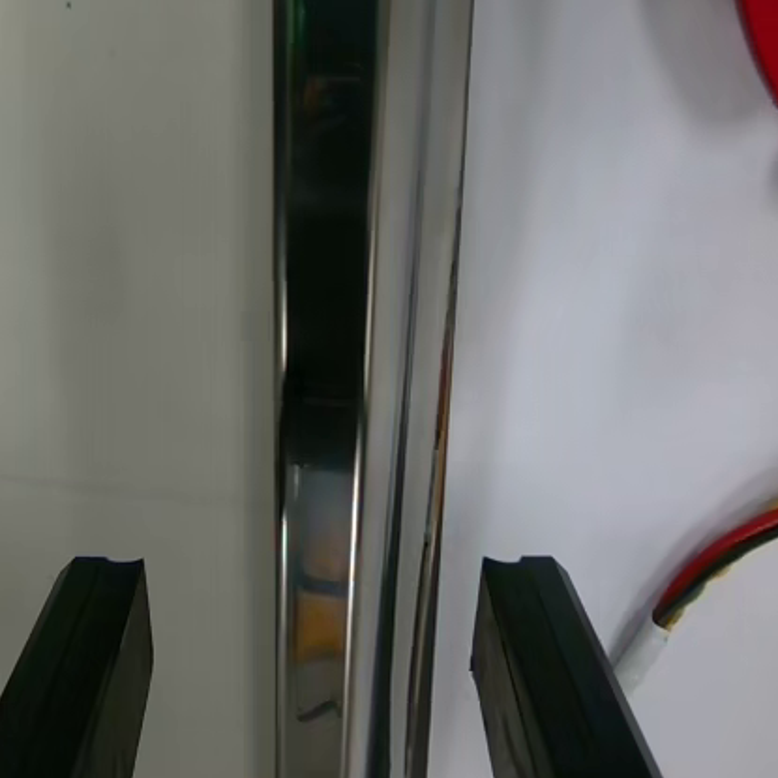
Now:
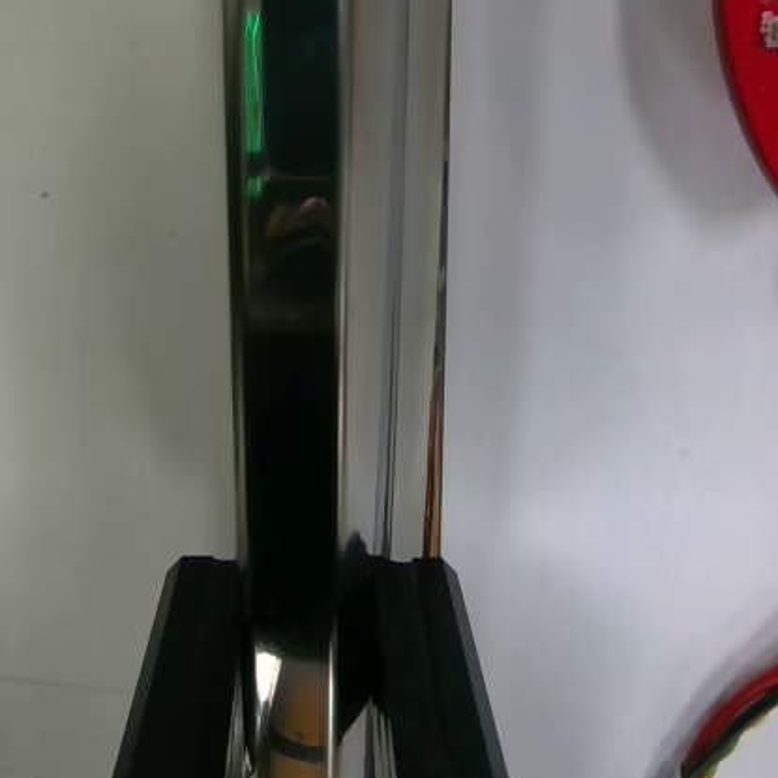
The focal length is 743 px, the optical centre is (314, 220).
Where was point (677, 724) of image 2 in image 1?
[652, 574]
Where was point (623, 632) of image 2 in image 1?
[612, 488]
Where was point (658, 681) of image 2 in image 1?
[640, 534]
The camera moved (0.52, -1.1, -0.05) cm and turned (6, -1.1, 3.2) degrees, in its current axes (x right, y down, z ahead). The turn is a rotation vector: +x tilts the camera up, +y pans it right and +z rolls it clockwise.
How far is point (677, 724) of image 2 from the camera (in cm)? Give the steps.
Same point in image 1: (652, 574)
Lens distortion: too large to triangulate
Estimated depth ≈ 11.4 cm
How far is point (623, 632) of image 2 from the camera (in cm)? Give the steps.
Same point in image 1: (612, 488)
Lens distortion: small
With the camera's turn undone = (612, 488) rotated by (-6, 1.1, -3.2) degrees = (660, 564)
Disparity in y = 564 − 632 = -68 px
Pixels from centre = 564 − 220 = 344 px
Depth = (focal length × move down − pixels from centre × move ahead) / disparity = (743 × (-1.1) − 344 × (-0.05)) / (-68) = (-817.3 − (-17.2)) / (-68) = -800.1 / (-68) = 11.8 cm
